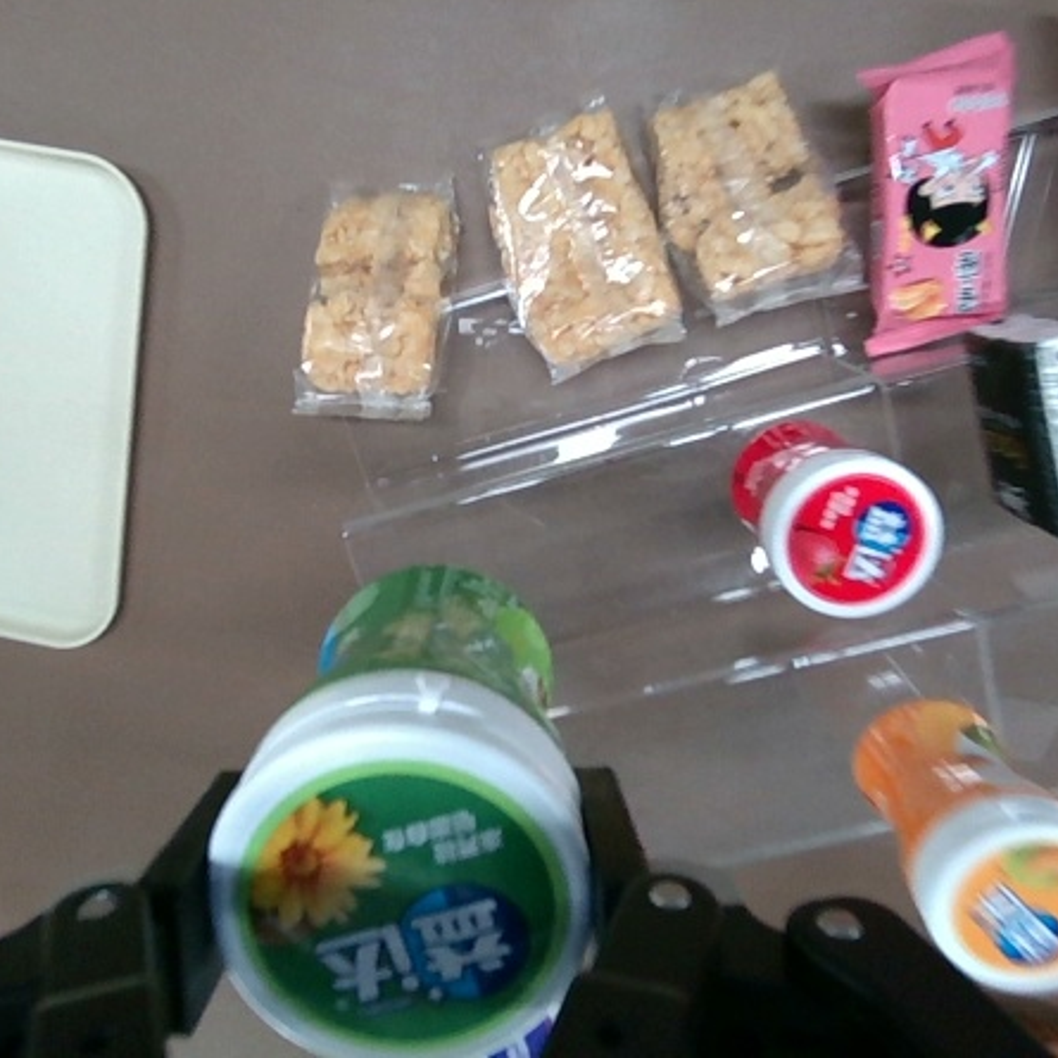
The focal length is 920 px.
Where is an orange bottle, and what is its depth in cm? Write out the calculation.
Location: (994, 849)
Endpoints: (918, 914), (1048, 792)
Size in the image = √((1048 - 918)² + (914 - 792)²) = 178 px
True size ≈ 5.2 cm
Distance from the camera = focal length · true size / size in the image = 920 · 5.2 / 178 = 26.9 cm
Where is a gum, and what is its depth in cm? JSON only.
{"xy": [407, 868], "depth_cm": 12.4}
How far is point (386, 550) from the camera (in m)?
0.498
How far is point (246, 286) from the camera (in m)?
0.474
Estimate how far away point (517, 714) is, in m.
0.134
